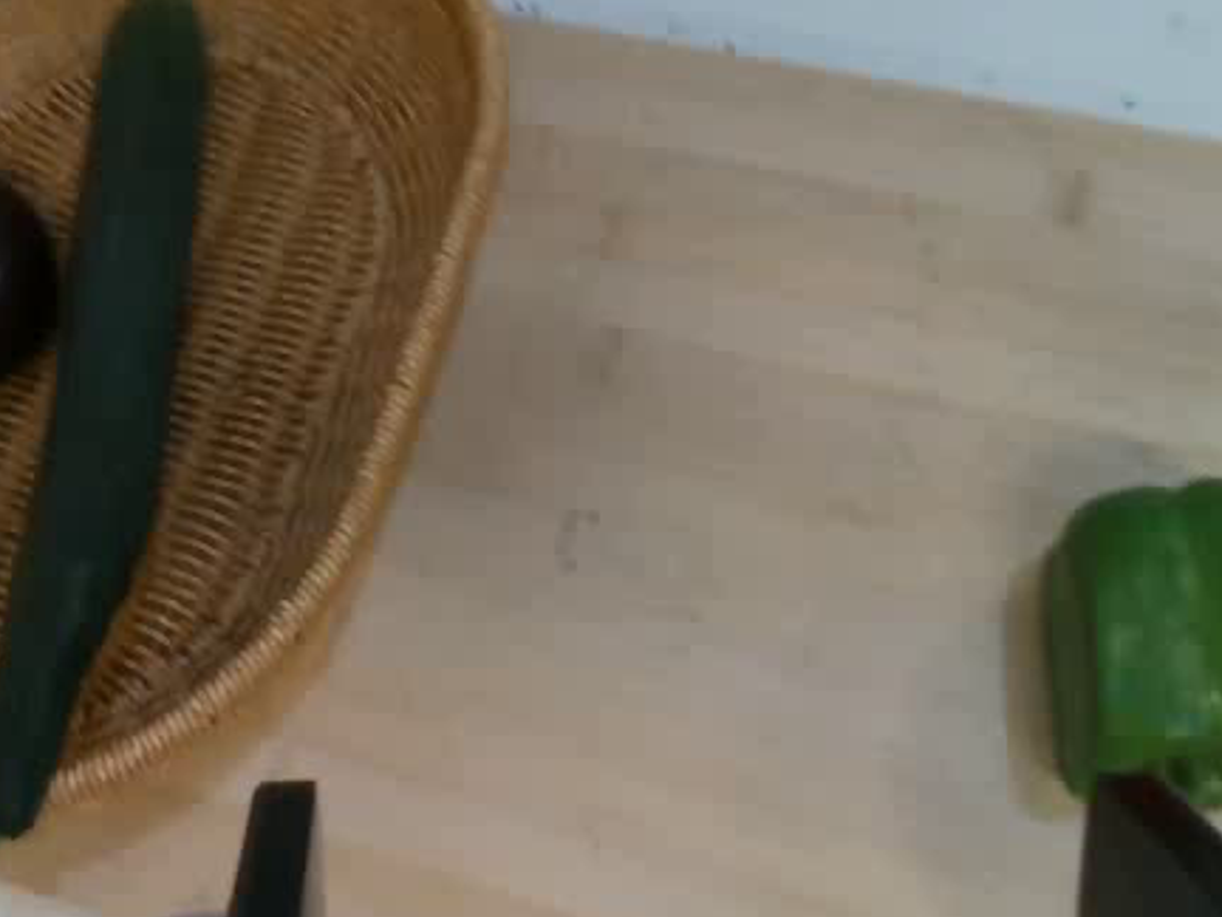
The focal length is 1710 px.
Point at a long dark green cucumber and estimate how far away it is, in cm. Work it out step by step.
Location: (94, 505)
Opposite edges: (53, 414), (164, 435)
Apparent span = √((164 - 53)² + (435 - 414)²) = 113 px
Physical span ≈ 3.4 cm
Distance = focal length · physical span / apparent span = 1710 · 3.4 / 113 = 51.5 cm
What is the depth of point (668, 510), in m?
0.539
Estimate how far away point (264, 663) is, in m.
0.456
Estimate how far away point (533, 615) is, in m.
0.530
